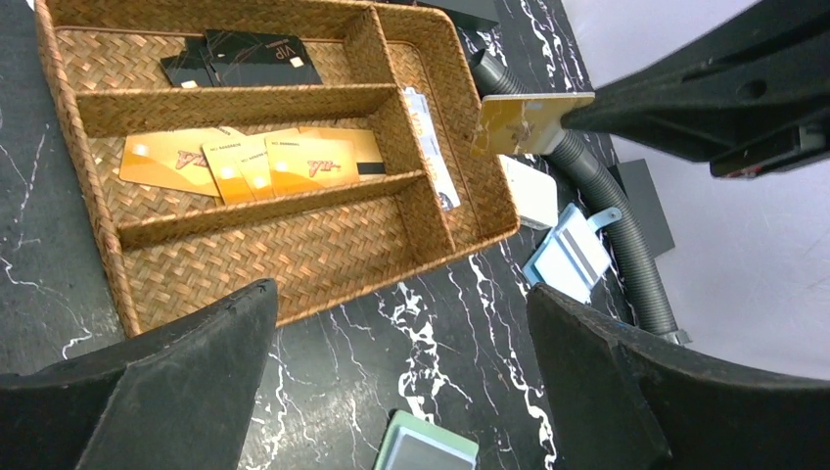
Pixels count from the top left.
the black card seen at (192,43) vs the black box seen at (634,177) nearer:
black card
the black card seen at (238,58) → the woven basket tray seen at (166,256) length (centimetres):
18
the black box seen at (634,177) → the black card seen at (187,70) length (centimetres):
65
